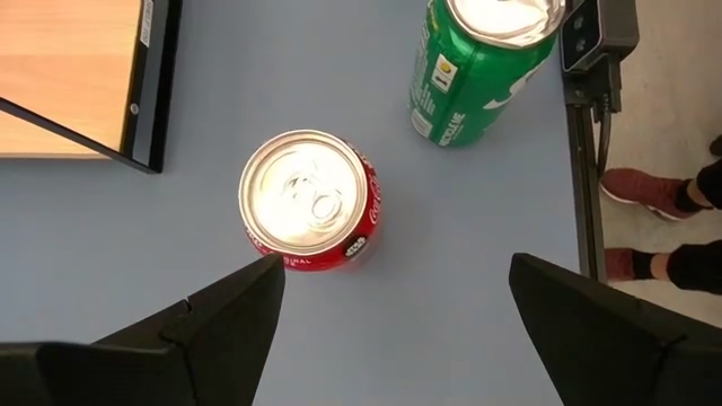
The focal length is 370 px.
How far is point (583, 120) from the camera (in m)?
0.28
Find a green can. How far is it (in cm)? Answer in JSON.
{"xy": [480, 62], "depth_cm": 17.2}
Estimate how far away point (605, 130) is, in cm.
25.9
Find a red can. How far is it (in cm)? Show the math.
Location: (307, 201)
Endpoints: (309, 130), (309, 271)
Size in the image = 271 − 130 = 141 px
Actual size ≈ 6.0 cm
Depth = focal length × actual size / size in the image = 370 × 6.0 / 141 = 15.7 cm
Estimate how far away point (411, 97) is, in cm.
24.9
